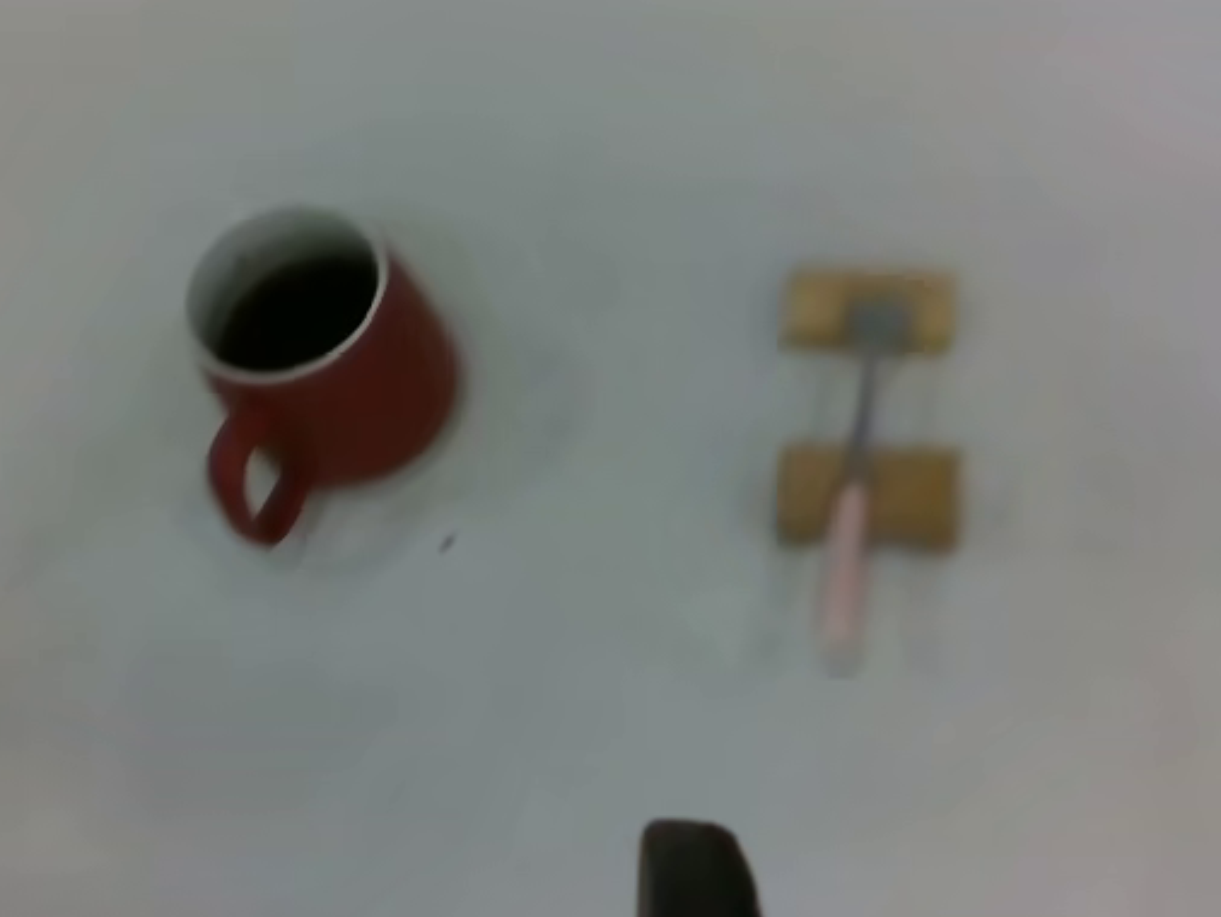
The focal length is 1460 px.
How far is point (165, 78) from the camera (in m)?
0.697
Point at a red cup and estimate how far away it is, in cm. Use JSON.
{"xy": [334, 375], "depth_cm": 50.9}
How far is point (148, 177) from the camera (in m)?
0.674
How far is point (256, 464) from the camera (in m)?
0.593
